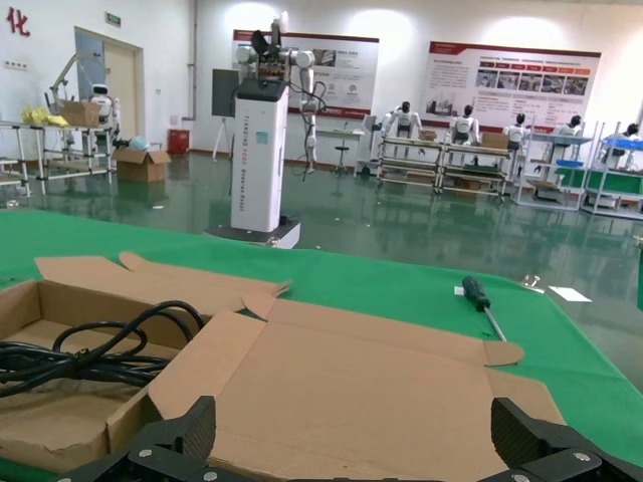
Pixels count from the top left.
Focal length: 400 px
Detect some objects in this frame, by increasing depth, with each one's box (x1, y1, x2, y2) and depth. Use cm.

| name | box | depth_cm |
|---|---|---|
| brown cardboard box | [0, 257, 285, 472] | 33.0 |
| open cardboard box | [22, 254, 563, 481] | 33.4 |
| black cable | [0, 301, 204, 398] | 35.8 |
| green screwdriver | [462, 276, 506, 341] | 65.6 |
| white humanoid robot | [206, 12, 324, 248] | 256.7 |
| brown cardboard box | [59, 100, 100, 128] | 452.4 |
| white humanoid robot | [89, 84, 121, 141] | 505.5 |
| brown cardboard box | [113, 149, 171, 183] | 514.3 |
| green exit sign | [105, 12, 122, 27] | 542.7 |
| metal shelf rack | [581, 123, 643, 220] | 574.6 |
| white humanoid robot | [502, 113, 530, 180] | 588.3 |
| metal shelf rack | [512, 123, 599, 211] | 590.5 |
| red and white poster | [420, 42, 601, 132] | 594.9 |
| brown cardboard box | [481, 133, 509, 150] | 599.8 |
| white humanoid robot | [446, 104, 480, 165] | 605.9 |
| white humanoid robot | [383, 101, 421, 159] | 611.9 |
| brown cardboard box | [419, 129, 437, 141] | 616.5 |
| red and white poster | [233, 30, 379, 119] | 630.7 |
| red box | [168, 130, 190, 155] | 662.1 |

